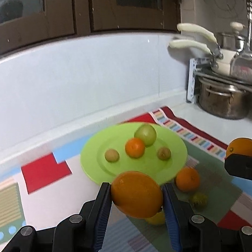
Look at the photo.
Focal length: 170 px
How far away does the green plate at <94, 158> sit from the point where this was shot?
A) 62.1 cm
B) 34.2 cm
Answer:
B
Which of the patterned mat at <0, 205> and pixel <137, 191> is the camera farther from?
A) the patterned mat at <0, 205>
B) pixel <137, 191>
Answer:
A
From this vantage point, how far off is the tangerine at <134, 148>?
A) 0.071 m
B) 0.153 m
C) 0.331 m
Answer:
C
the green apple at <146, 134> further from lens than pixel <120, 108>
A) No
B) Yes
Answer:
A
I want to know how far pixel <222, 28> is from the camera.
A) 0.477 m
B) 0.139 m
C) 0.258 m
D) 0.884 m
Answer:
A
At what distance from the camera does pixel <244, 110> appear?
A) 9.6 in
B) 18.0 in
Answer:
B
